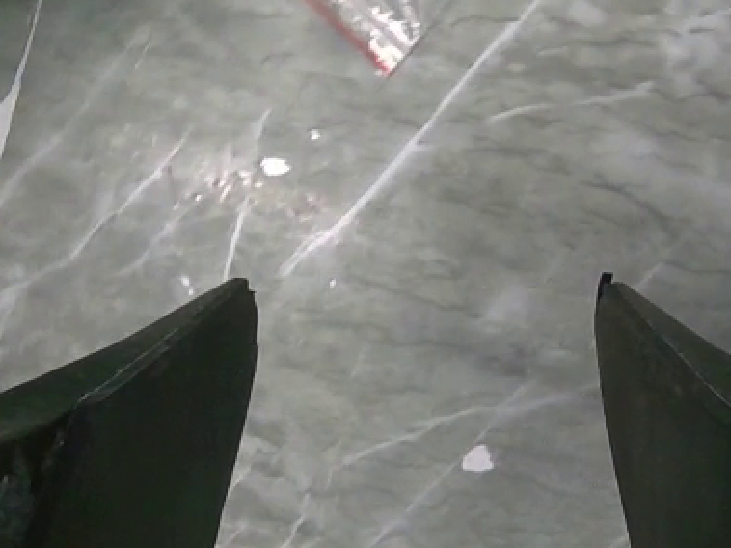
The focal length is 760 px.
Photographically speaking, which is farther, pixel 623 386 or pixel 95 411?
pixel 623 386

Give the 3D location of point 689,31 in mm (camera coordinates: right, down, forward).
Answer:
(87, -65, 191)

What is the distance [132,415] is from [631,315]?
0.243ft

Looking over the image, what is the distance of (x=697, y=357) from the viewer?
0.098 metres

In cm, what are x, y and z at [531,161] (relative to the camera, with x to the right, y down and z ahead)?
(4.7, -3.2, 20.8)

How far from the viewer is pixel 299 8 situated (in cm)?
21.3

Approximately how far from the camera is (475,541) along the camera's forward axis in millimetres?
238

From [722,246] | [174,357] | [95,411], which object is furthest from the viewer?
[722,246]

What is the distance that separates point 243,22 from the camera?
21.8 centimetres

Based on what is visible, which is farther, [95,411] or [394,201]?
[394,201]

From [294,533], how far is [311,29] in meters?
0.156

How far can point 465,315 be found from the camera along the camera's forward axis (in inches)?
8.77

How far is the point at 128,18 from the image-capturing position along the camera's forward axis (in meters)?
0.226

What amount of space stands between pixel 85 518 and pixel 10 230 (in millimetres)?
186

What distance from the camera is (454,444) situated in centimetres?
23.3

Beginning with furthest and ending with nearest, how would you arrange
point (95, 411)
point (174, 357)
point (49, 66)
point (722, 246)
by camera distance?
1. point (49, 66)
2. point (722, 246)
3. point (174, 357)
4. point (95, 411)

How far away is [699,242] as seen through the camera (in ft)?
0.665

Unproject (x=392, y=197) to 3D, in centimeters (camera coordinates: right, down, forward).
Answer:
(0.8, -2.2, 22.0)

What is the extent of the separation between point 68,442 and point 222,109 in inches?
6.18

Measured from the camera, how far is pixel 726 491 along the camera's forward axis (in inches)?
2.98

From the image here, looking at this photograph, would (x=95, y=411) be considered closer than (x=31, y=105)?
Yes

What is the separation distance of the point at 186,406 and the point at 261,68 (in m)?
0.130

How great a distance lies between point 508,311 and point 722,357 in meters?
0.121
